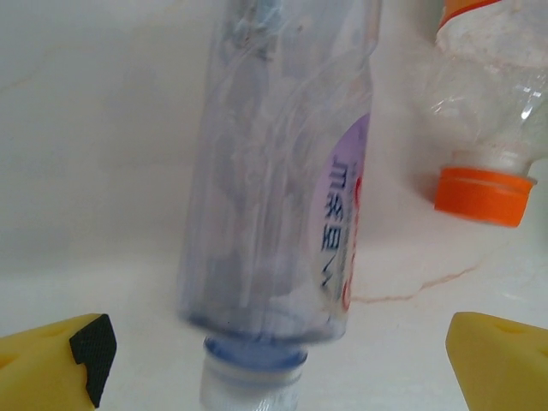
What depth does the camera see the spot at pixel x=95, y=145 at? Round it. Reply in plain English.
The distance between the lens and the spot at pixel x=95, y=145 is 13 cm.

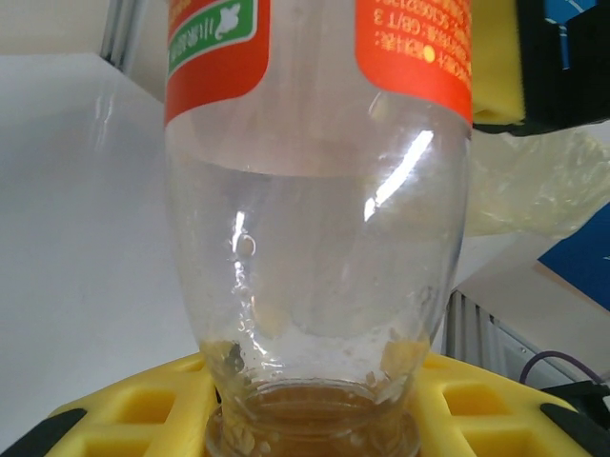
What depth does the camera see the spot at pixel x=531, y=316 at? Round it. Reply in plain English.
The distance between the lens and the spot at pixel x=531, y=316 is 61 cm.

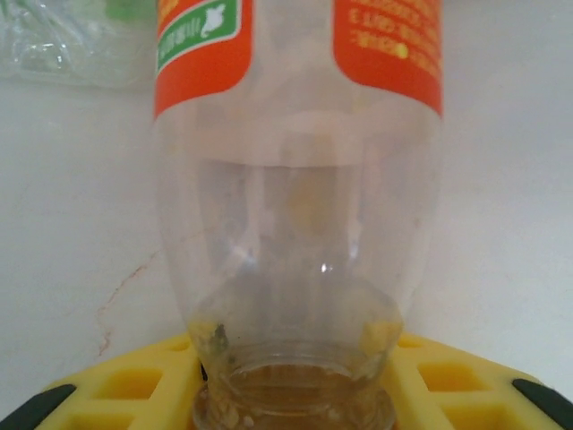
What depth does the camera see the spot at pixel x=212, y=40 at? Round it. Reply in plain English.
The distance between the lens and the spot at pixel x=212, y=40 is 7 cm.

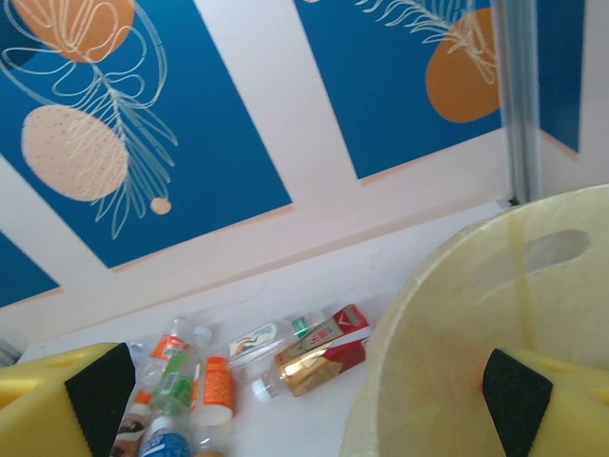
What depth does the camera see the spot at pixel x=109, y=414 at? Round it. Reply in plain English.
The distance between the lens and the spot at pixel x=109, y=414 is 9 cm.

